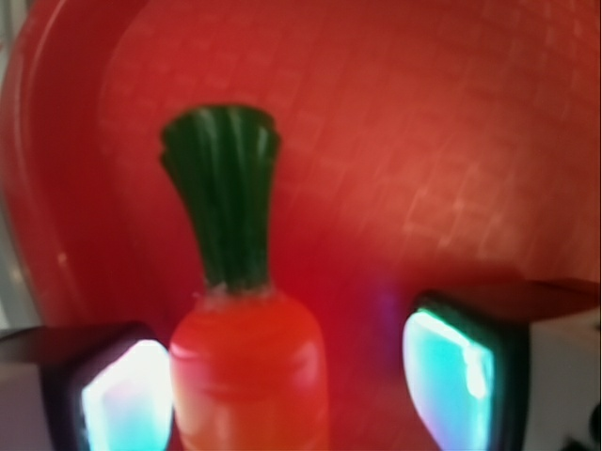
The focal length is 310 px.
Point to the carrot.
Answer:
(249, 375)

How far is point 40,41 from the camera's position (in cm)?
7.2

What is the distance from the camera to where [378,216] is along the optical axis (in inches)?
3.26

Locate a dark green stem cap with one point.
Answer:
(226, 207)

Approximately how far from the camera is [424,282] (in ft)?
0.27

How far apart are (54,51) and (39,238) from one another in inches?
1.92

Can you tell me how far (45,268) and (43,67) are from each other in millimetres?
52

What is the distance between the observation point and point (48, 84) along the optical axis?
74 mm

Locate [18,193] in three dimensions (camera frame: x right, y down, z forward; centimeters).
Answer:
(-6.6, -0.9, 7.1)

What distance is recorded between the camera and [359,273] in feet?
0.28

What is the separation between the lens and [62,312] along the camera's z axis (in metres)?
0.07

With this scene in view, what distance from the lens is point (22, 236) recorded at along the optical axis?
0.07m

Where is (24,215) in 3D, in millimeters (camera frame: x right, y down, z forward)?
(-64, -4, 71)

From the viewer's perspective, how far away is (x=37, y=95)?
2.88 inches
